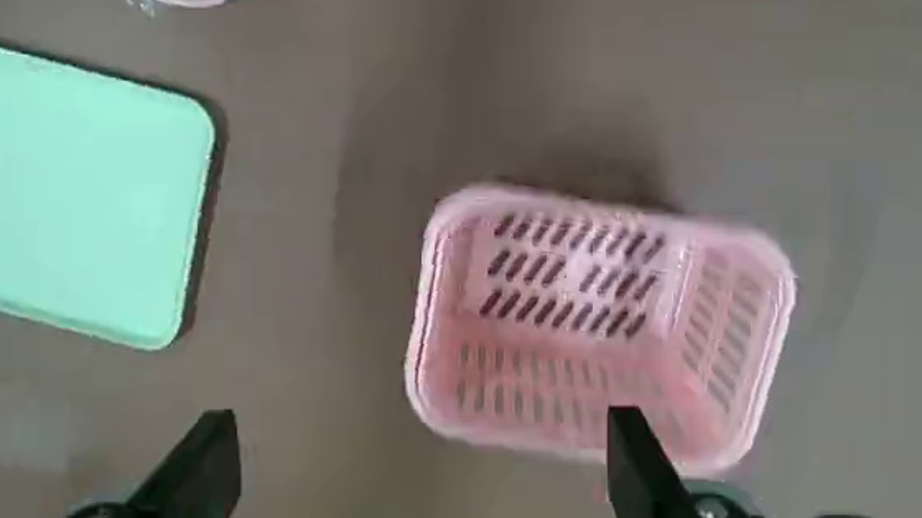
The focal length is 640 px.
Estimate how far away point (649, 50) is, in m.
0.579
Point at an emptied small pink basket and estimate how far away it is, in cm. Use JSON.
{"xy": [565, 308], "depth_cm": 63.0}
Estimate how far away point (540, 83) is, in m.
0.591
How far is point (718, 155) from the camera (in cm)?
59.4
